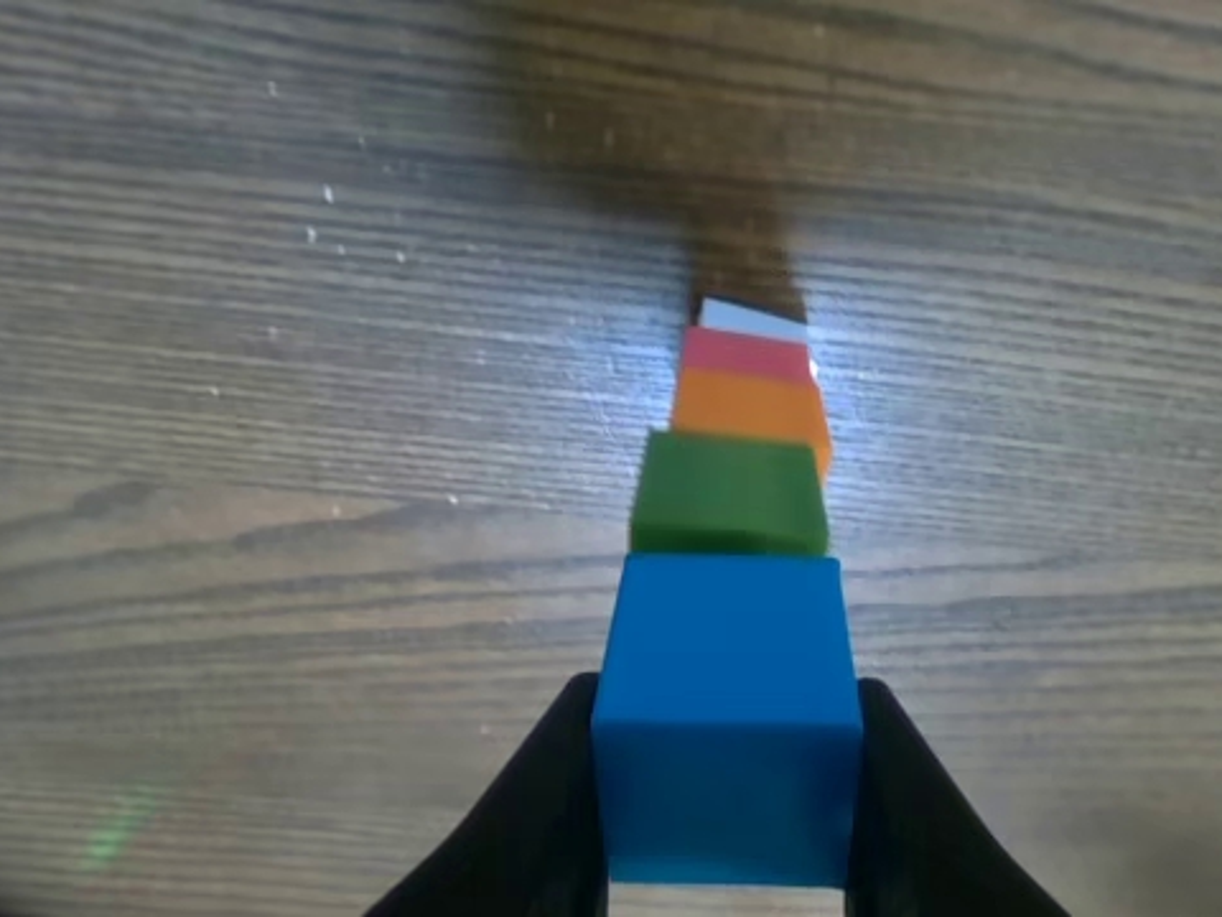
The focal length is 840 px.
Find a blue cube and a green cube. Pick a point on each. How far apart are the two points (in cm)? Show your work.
Blue cube: at (729, 704), depth ≈ 7.9 cm
Green cube: at (729, 497), depth ≈ 11.2 cm
Gap across the image ≈ 1.8 cm
Depth gap = 11.2 − 7.9 = 3.3 cm
Distance = √(gap across the image² + depth gap²) = √(1.8² + 3.3²) = 3.8 cm
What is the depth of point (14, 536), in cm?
22.9
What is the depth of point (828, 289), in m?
0.196
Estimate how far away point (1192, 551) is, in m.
0.228
